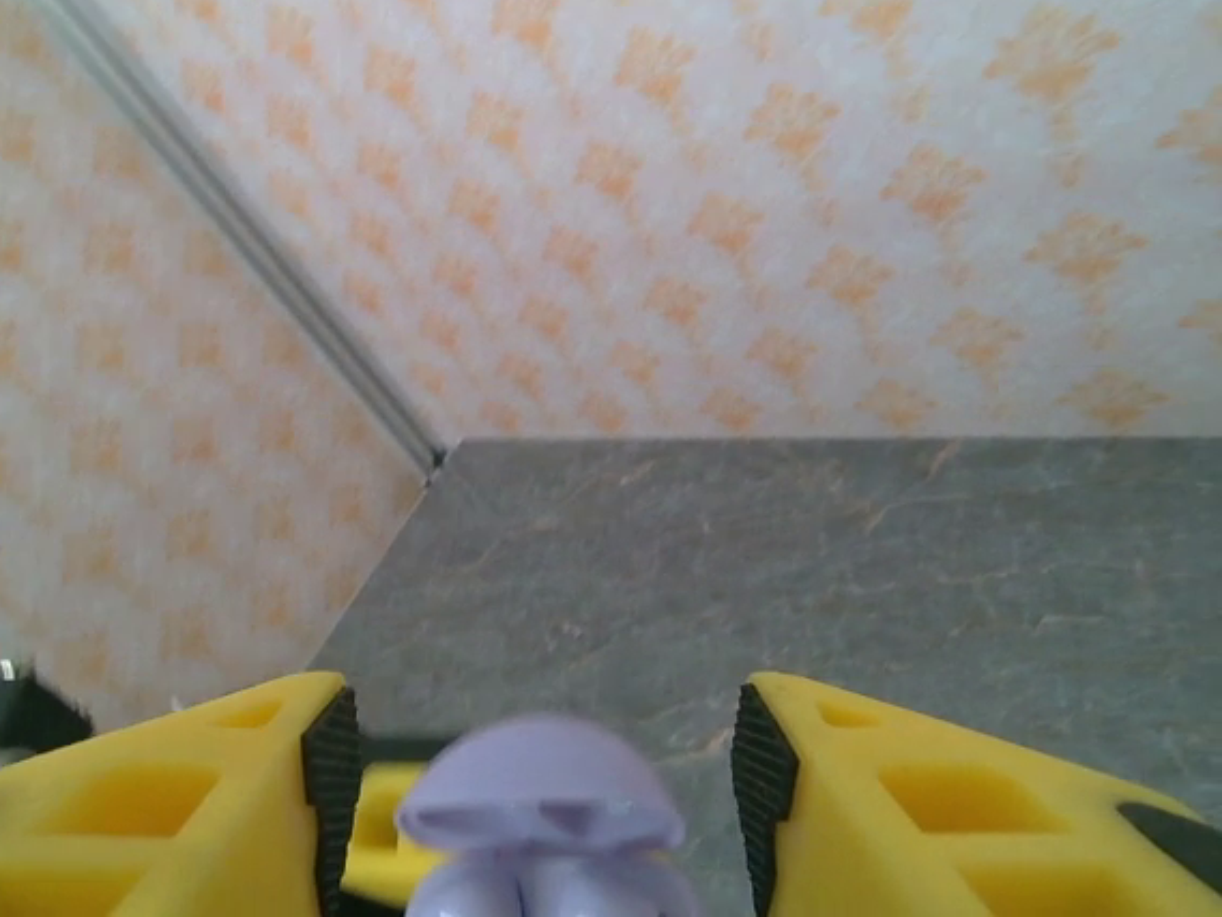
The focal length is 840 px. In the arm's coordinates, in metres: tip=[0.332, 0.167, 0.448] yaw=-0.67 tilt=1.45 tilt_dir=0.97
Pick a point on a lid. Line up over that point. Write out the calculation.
Lid: pixel (540, 793)
Going straight down, the gripper lands: below the image
Gap right in the image ≈ -0.020 m
Gap up in the image ≈ 0.014 m
Image right, in the arm's axes = (cos(yaw), sin(yaw)) = (cos(-0.67), sin(-0.67)) = (0.784, -0.621)
Image up, in the arm's axes = (-sin(yaw), cos(yaw)) = (0.621, 0.784)
Move = gap right × image right + gap up × image up = -0.020 × (0.784, -0.621) + 0.014 × (0.621, 0.784) = (-0.007, 0.023) m
Target = tip + move = (0.332, 0.167) + (-0.007, 0.023) = (0.325, 0.190) m
Distance to move = √((-0.007)² + 0.023²) = 0.024 m
Lined up before the move (within 0.02 m)? 0.024 ≥ 0.02, so no
